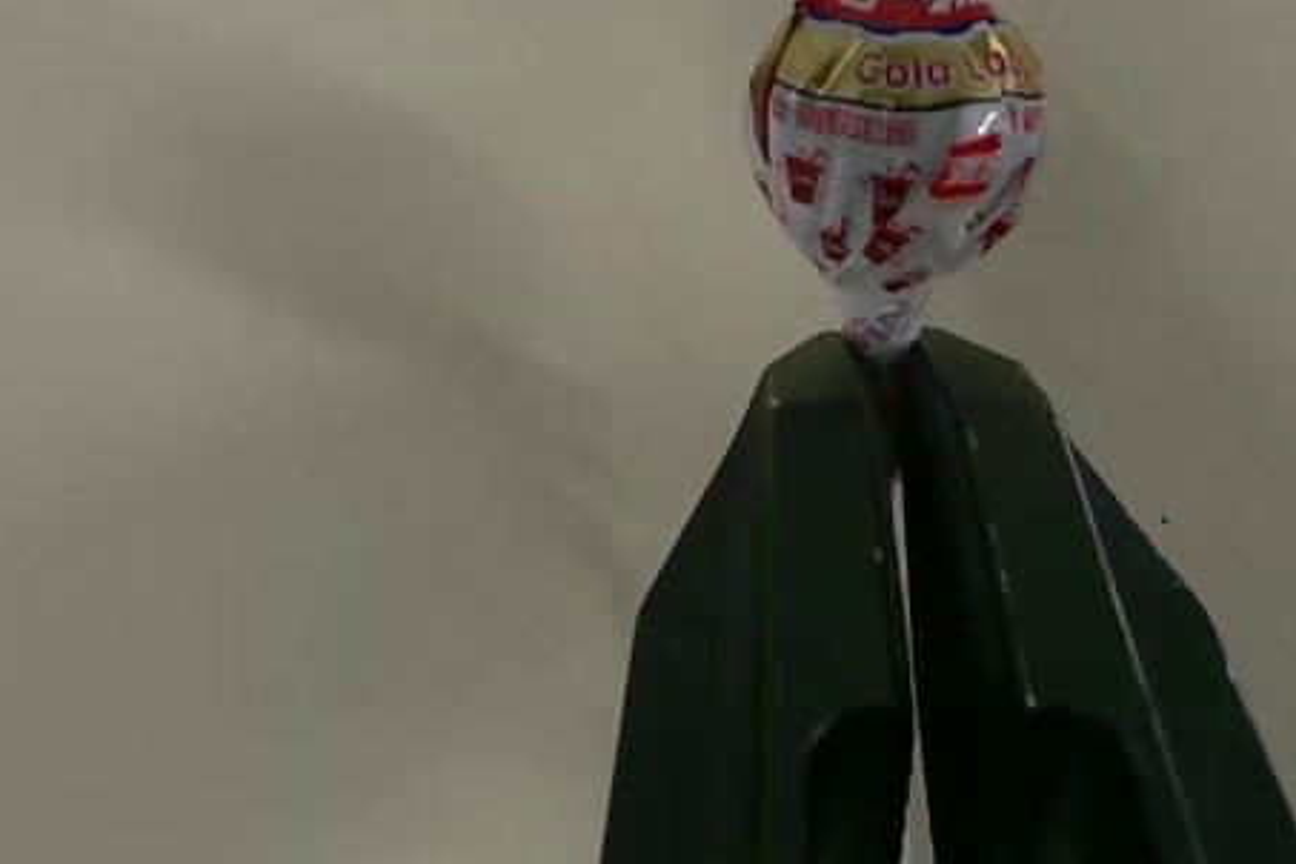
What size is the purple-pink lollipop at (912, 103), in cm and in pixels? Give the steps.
Real span ≈ 2.4 cm
Edge pixels: (792, 239), (994, 13)
Span in pixels = √((994 - 792)² + (239 - 13)²) = 303 px
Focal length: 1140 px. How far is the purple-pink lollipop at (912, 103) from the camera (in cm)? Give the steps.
Depth = focal length · real span / span in pixels = 1140 · 2.4 / 303 = 9.0 cm
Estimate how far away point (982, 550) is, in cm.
6.7
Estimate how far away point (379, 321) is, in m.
0.119
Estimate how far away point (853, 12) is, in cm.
8.9
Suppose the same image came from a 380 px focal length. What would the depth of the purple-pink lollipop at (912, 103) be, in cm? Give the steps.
Depth = focal length · real span / span in pixels = 380 · 2.4 / 303 = 3.0 cm
